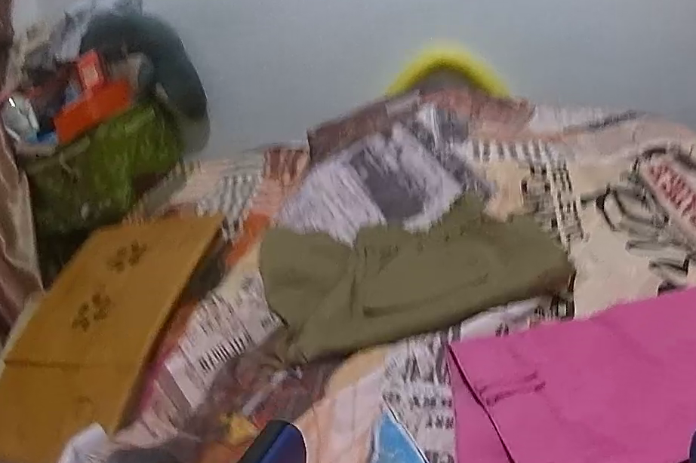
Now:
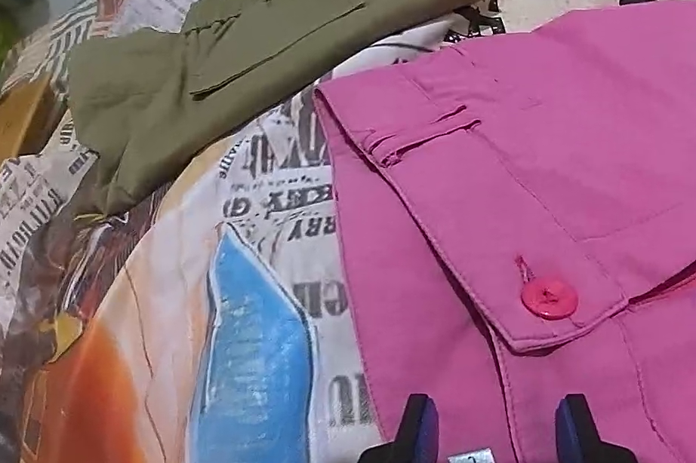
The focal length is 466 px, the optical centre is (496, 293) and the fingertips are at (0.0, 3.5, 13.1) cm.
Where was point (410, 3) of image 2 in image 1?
[515, 287]
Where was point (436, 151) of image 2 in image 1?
[516, 401]
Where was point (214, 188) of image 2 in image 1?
[379, 382]
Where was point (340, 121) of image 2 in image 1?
[462, 371]
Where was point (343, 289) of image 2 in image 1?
[451, 458]
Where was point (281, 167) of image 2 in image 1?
[422, 381]
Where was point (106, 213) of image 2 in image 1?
[285, 363]
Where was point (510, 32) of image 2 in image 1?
[576, 316]
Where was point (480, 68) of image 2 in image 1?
[551, 347]
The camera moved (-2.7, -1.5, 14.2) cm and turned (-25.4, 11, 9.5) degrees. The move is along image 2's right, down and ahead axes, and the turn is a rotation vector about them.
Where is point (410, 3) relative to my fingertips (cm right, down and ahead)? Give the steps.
In image 1: (515, 287)
Lens distortion: too large to triangulate
Depth by eye: about 21.1 cm
Right of the camera: about -4.6 cm
Down from the camera: about -15.6 cm
Offset = (right, down, depth) - fingertips = (-4.6, -15.6, 21.1) - (0.0, 3.5, 13.1) = (-4.6, -19.1, 8.0) cm
Between the fingers? no
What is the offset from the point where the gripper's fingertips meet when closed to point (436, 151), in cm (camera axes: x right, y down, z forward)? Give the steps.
In image 1: (516, 401)
Lens distortion: too large to triangulate
Depth by eye: about 16.9 cm
Right of the camera: about -2.3 cm
Down from the camera: about -5.4 cm
Offset = (right, down, depth) - fingertips = (-2.3, -5.4, 16.9) - (0.0, 3.5, 13.1) = (-2.3, -8.9, 3.8) cm
Between the fingers? no
